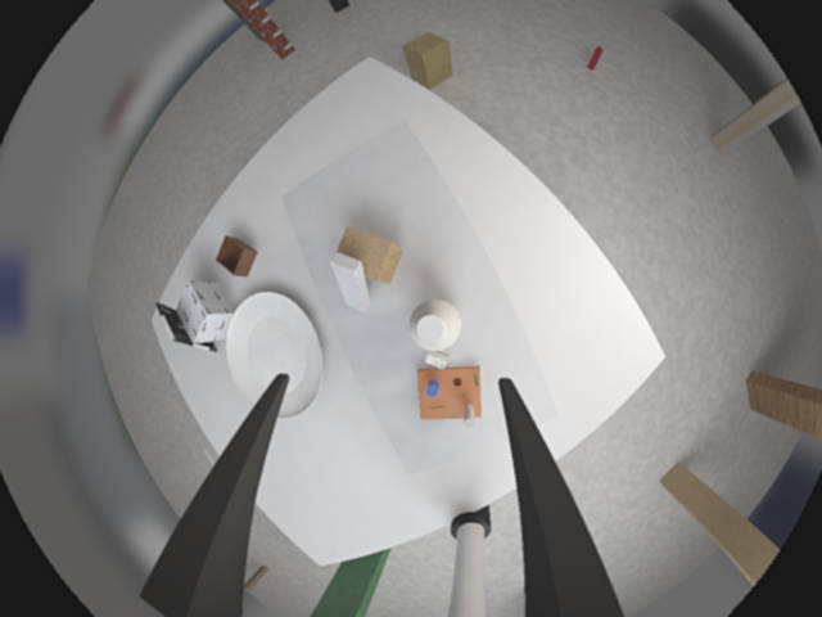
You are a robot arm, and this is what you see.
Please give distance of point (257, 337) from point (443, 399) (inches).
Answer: 16.5 inches
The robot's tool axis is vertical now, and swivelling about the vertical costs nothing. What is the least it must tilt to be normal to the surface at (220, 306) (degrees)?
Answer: 90°
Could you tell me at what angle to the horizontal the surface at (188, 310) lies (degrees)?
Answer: 0°
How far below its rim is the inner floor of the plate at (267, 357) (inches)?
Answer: 0.9 inches
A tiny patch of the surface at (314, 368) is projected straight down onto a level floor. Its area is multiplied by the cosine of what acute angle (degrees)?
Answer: 23°
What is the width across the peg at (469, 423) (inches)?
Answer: 0.6 inches
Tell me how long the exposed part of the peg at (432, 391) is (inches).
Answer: 1.3 inches
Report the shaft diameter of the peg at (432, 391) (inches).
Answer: 0.8 inches
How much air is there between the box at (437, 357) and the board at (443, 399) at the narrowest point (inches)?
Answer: 0.7 inches
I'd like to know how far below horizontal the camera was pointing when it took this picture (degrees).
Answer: 79°
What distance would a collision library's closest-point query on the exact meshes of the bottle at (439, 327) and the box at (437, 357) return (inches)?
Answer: 0.4 inches
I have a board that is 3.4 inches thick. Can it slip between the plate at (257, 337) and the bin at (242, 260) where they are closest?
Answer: no
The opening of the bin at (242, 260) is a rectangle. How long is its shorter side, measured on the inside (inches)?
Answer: 2.3 inches
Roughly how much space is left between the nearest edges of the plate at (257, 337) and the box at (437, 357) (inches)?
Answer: 7.9 inches
